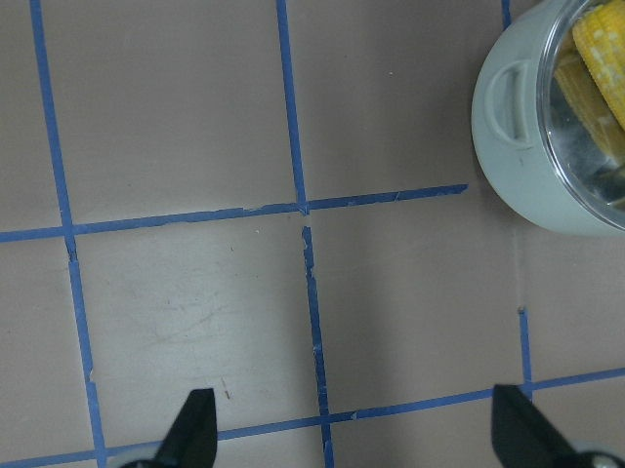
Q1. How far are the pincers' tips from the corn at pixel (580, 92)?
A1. about 446 mm

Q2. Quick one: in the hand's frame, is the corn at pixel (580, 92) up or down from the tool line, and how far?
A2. 172 mm up

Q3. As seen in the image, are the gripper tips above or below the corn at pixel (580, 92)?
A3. below

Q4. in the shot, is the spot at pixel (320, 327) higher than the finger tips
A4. yes

